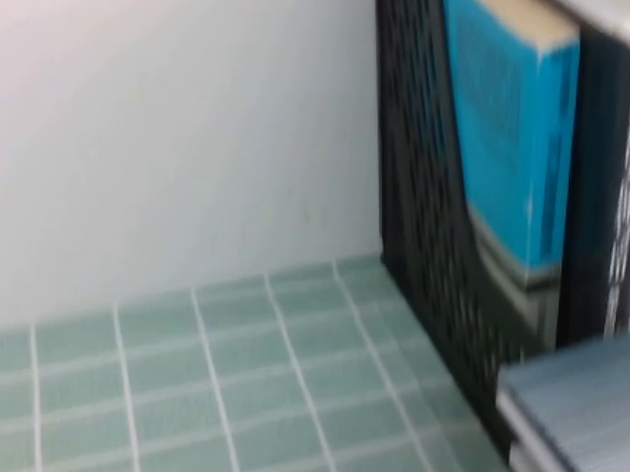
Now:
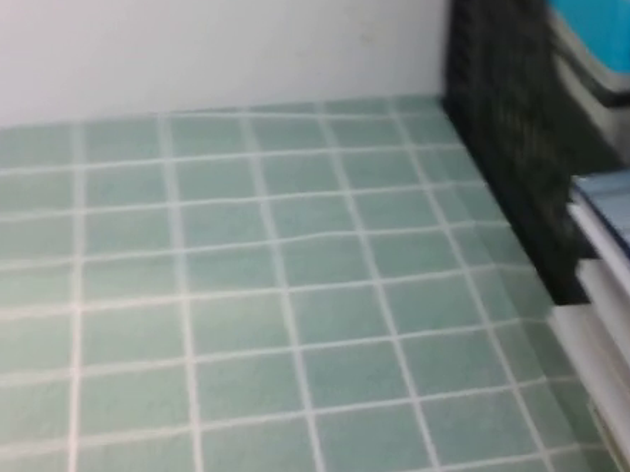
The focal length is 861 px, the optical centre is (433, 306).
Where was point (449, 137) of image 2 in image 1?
[392, 294]
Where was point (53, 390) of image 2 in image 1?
out of view
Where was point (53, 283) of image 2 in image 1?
out of view
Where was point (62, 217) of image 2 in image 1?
[21, 429]
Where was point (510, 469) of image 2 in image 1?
out of view
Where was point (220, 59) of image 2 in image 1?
[166, 249]
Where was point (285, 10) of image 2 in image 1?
[225, 200]
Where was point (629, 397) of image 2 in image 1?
out of view
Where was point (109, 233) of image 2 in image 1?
[67, 439]
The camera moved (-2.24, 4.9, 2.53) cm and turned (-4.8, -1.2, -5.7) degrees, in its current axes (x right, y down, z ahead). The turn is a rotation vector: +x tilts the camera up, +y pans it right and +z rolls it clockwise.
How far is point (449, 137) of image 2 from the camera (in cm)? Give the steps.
Match in image 1: (392, 294)
Lens distortion: small
Without the rotation = (392, 294) rotated by (4.8, 1.2, 5.7) degrees = (415, 219)
Parallax in y = 219 - 137 = 82 px
Pixels from centre = 219 - 306 = -87 px
Depth = (focal length * move down - pixels from centre * move ahead) / parallax = (861 * 4.9 - (-87) * 2.53) / 82 = (4218.9 - (-220.11)) / 82 = 4439.01 / 82 = 54.1 cm
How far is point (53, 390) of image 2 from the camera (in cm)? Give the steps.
Match in image 1: out of view, so can't triangulate
Estimated depth: about 35.9 cm
